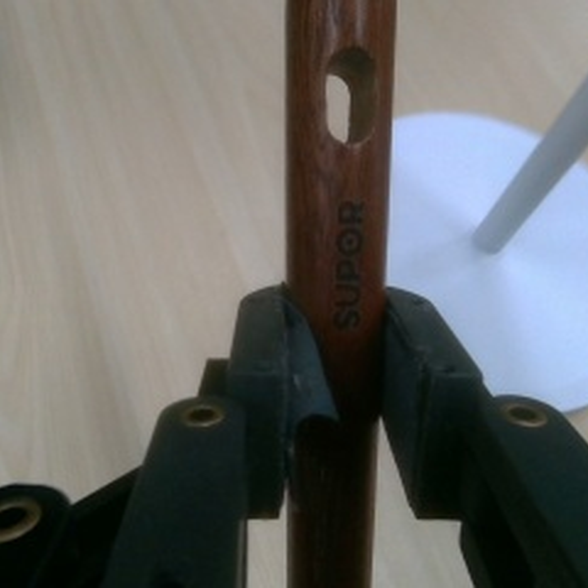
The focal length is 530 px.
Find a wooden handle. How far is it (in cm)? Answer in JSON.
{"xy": [341, 30], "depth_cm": 8.1}
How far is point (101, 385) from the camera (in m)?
0.267
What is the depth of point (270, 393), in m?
0.073
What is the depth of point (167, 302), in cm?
29.3
